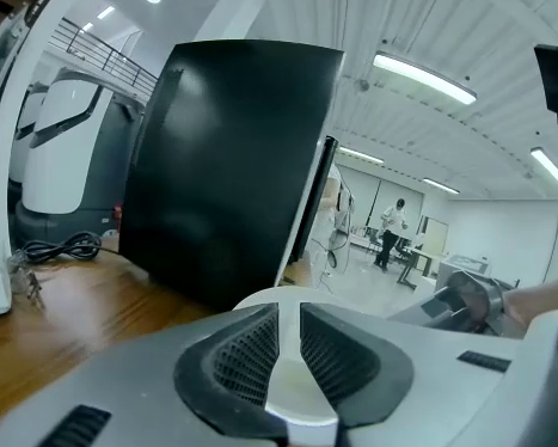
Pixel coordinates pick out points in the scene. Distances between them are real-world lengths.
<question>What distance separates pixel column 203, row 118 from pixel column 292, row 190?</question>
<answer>0.226m</answer>
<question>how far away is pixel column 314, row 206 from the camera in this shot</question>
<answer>0.757m</answer>
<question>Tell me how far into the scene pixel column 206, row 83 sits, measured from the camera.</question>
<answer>0.303m</answer>
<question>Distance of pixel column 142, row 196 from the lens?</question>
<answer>0.359m</answer>
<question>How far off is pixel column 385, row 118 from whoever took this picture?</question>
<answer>3.582m</answer>
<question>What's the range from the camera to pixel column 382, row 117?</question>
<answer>3.587m</answer>
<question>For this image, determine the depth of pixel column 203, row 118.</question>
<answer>0.310m</answer>
